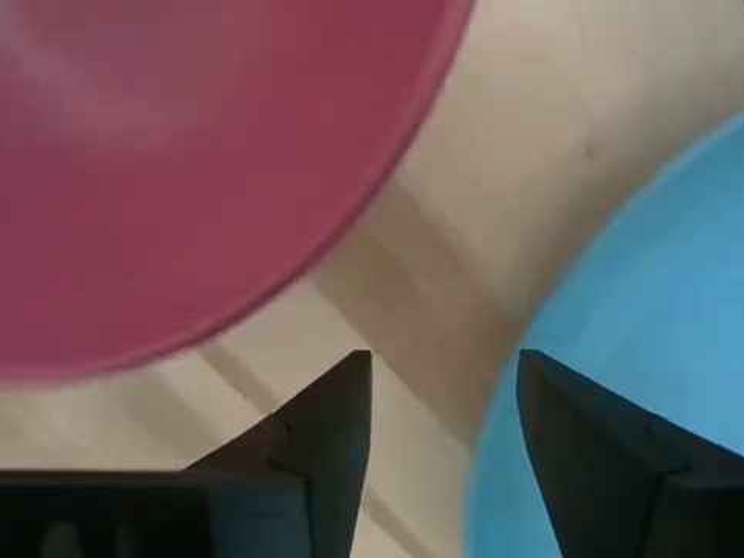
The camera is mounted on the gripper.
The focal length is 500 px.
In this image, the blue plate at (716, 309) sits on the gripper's right.
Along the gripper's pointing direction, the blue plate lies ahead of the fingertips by 0.037 metres.
